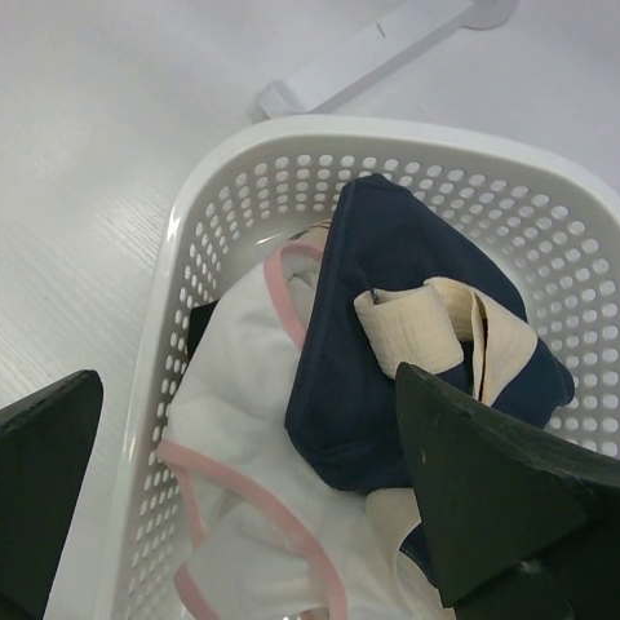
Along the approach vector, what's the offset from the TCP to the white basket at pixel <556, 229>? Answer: 131 millimeters
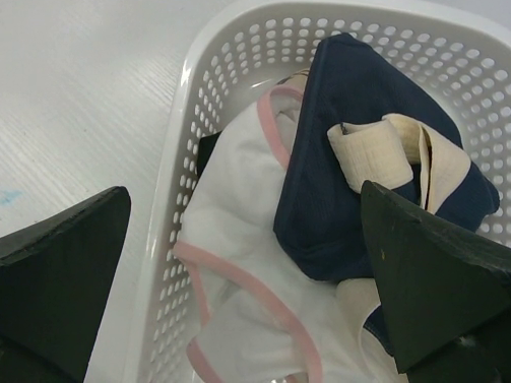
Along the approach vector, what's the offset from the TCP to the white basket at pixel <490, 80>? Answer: 129 millimeters
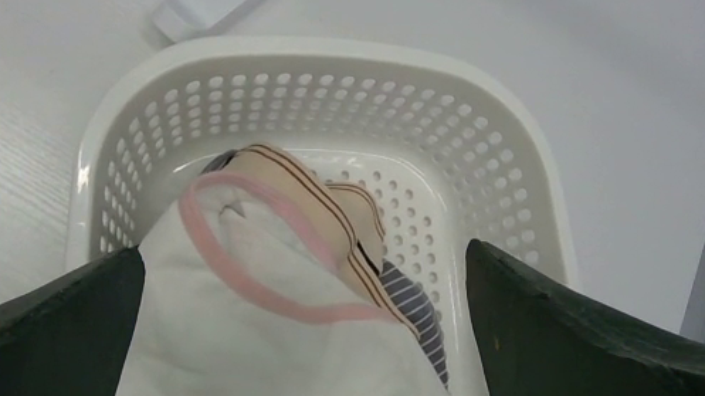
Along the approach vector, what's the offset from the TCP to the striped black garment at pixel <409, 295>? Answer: 73 millimeters
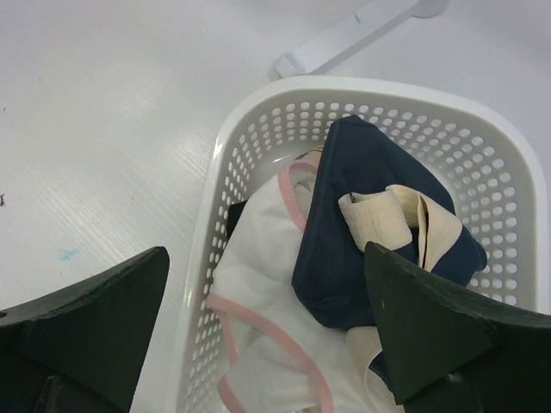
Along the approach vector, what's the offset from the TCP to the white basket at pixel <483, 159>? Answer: 122 millimeters
